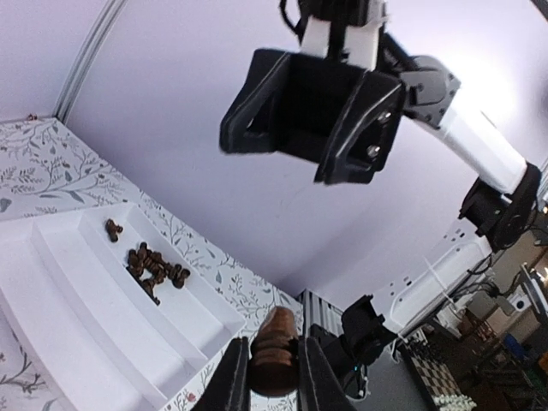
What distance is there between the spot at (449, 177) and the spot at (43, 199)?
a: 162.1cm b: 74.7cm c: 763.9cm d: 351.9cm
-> b
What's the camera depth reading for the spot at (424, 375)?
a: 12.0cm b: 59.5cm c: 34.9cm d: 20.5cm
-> b
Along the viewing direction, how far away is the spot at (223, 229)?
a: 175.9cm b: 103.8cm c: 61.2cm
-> c
